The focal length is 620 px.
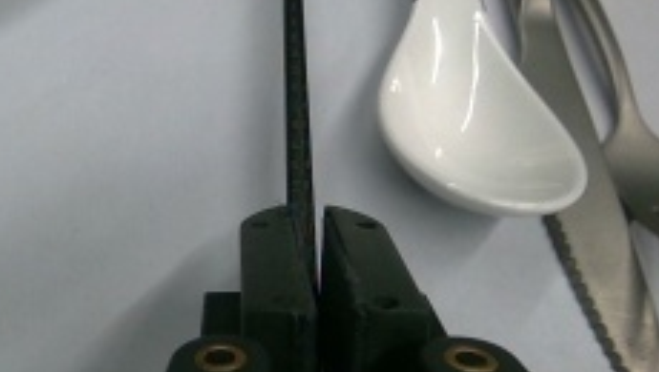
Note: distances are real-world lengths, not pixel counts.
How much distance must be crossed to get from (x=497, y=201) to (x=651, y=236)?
5.3 centimetres

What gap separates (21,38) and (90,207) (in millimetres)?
49

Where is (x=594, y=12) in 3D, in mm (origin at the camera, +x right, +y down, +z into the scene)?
(72, -48, 185)

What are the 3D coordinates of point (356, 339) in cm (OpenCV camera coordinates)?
(0.3, 1.9, 7.7)

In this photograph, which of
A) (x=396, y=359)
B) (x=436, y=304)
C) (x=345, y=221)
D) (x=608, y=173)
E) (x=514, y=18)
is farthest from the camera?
(x=514, y=18)

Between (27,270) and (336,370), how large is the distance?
0.063 meters

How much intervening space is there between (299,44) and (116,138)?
51 mm

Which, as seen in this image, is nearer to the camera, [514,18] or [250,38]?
[250,38]

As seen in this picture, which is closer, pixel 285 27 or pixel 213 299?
pixel 213 299

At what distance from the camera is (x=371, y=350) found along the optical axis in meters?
0.077

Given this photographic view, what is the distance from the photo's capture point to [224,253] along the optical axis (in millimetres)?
121

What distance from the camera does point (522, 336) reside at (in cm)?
12.8

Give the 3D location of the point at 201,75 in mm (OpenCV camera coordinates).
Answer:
(-30, -26, 145)

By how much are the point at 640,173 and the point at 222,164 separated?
9.9cm

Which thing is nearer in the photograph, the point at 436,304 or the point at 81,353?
the point at 81,353

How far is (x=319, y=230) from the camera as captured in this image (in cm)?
11.4

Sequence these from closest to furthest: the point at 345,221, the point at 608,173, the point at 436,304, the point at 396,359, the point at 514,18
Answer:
the point at 396,359 < the point at 345,221 < the point at 436,304 < the point at 608,173 < the point at 514,18

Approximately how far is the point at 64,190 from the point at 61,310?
26 millimetres

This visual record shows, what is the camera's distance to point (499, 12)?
0.589ft

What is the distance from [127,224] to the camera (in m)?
0.120

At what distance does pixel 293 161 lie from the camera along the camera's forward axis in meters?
0.133

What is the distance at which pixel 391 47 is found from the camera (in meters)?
0.165

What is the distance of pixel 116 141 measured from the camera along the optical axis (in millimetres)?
130
